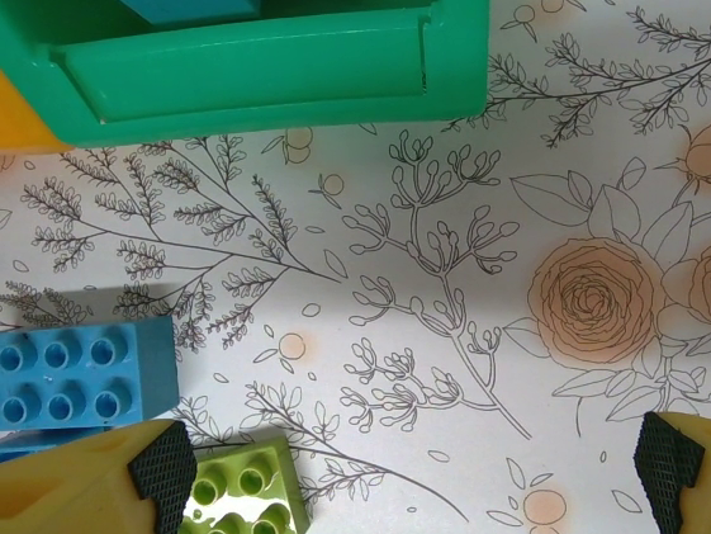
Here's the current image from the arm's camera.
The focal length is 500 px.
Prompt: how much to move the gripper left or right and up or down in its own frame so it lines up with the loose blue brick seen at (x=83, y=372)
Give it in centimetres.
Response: Left: 10.2 centimetres, down: 2.7 centimetres.

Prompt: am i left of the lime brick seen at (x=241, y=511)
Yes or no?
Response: No.

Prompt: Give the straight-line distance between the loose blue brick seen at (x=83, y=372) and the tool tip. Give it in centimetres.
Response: 11.9 centimetres.

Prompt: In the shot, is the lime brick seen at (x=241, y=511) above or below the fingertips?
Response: Below.

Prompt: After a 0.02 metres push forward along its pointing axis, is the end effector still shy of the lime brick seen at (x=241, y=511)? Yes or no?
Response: Yes.

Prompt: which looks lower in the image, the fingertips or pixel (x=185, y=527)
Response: Pixel (x=185, y=527).

